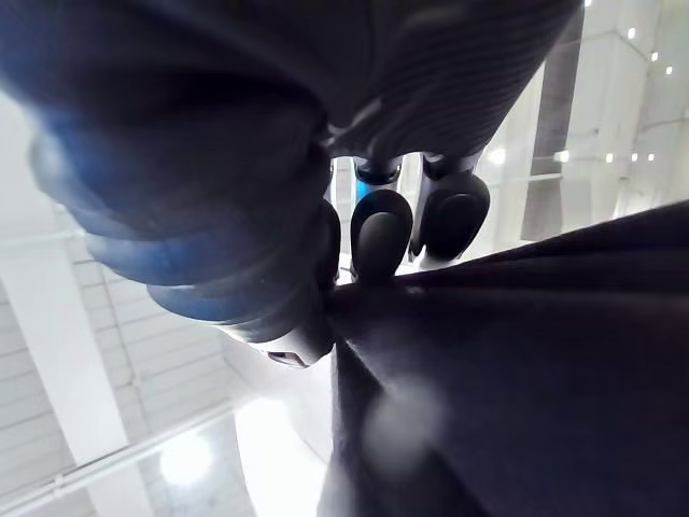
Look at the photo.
Judging by eye, the black cloth at (516, 354) is 7.6 centimetres from the camera.
The estimated depth of the point at (422, 418) from the camera is 7.0 centimetres.
Judging by eye, the point at (334, 495) is 6.3 centimetres from the camera.
